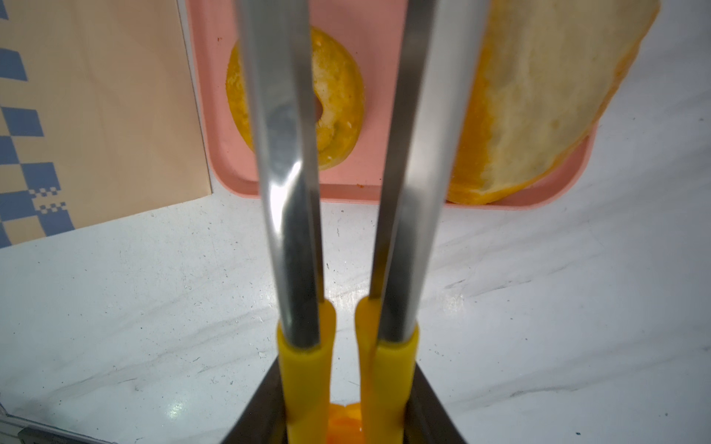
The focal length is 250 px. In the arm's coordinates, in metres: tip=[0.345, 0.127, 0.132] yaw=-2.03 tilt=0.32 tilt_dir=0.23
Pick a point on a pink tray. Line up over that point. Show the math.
Pink tray: pixel (364, 23)
Spot straight below the gripper: (377, 255)
Error right in the image ≈ -0.012 m
Error up in the image ≈ 0.156 m
Image right, in the arm's axes = (cos(yaw), sin(yaw)) = (cos(-2.03), sin(-2.03)) = (-0.443, -0.896)
Image up, in the arm's axes = (-sin(yaw), cos(yaw)) = (0.896, -0.443)
Move = error right · image right + error up · image up = -0.012 · (-0.443, -0.896) + 0.156 · (0.896, -0.443) = (0.145, -0.058) m
Target = tip + move = (0.345, 0.127) + (0.145, -0.058) = (0.490, 0.069) m
Distance to move = √(0.145² + (-0.058)²) = 0.156 m
Lined up before the move (within 0.02 m)? 0.156 ≥ 0.02, so no
